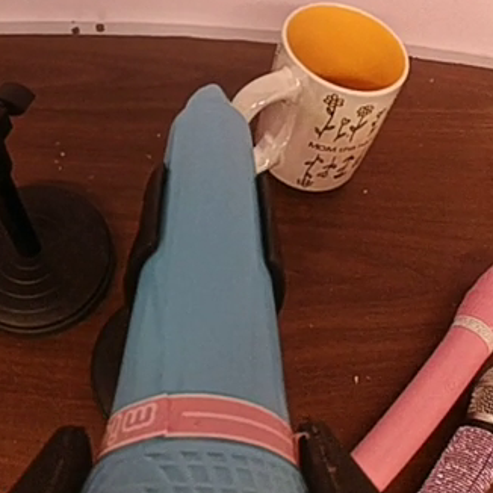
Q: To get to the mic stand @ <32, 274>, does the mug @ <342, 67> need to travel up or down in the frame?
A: down
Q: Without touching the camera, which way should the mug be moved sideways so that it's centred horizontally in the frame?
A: left
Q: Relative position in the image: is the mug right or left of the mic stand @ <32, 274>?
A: right
